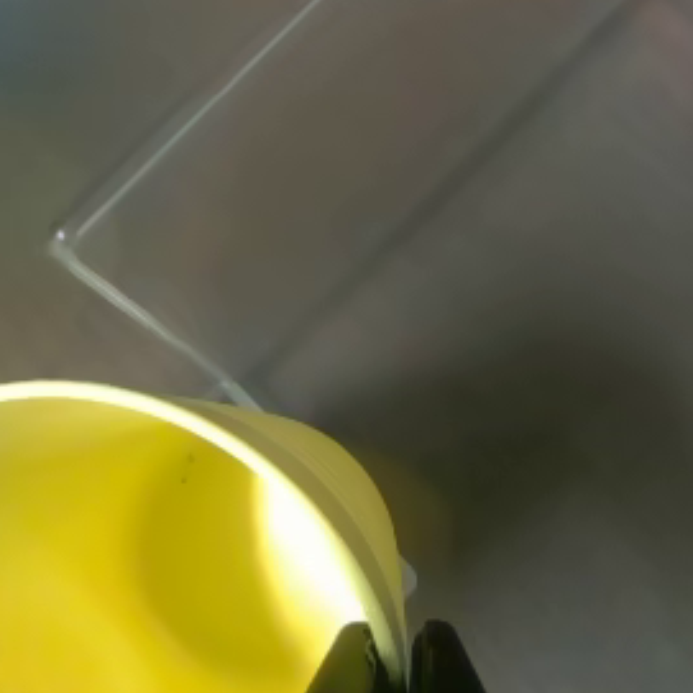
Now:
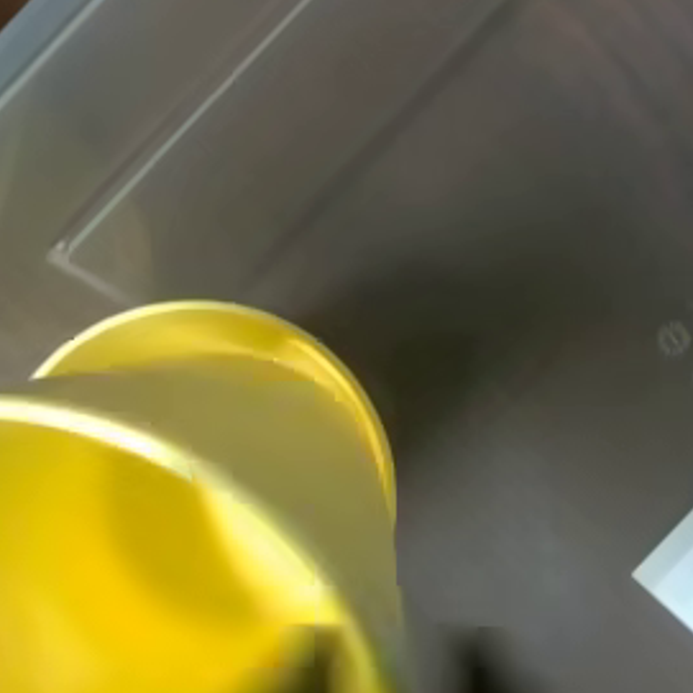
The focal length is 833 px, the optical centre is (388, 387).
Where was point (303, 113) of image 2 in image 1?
[380, 137]
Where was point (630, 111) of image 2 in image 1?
out of view
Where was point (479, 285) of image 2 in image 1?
[581, 332]
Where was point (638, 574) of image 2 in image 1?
out of view
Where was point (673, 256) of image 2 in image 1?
out of view
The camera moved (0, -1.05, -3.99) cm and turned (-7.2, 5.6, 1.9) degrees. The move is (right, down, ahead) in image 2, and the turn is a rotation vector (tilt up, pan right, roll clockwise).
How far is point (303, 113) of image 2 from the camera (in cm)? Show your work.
Match in image 1: (380, 137)
Lens distortion: small
Without the rotation = (380, 137) rotated by (7.2, -5.6, -1.9) degrees = (285, 17)
Disparity in y = 17 - 113 = -96 px
Pixels from centre = 17 - 387 = -370 px
Depth = (focal length * move down - pixels from centre * move ahead) / disparity = (833 * (-1.05) - (-370) * (-3.99)) / (-96) = (-874.65 - 1476.3) / (-96) = -2350.95 / (-96) = 24.5 cm
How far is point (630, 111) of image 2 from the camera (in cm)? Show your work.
Match in image 1: out of view, so can't triangulate
Depth by eye ≈ 24.5 cm
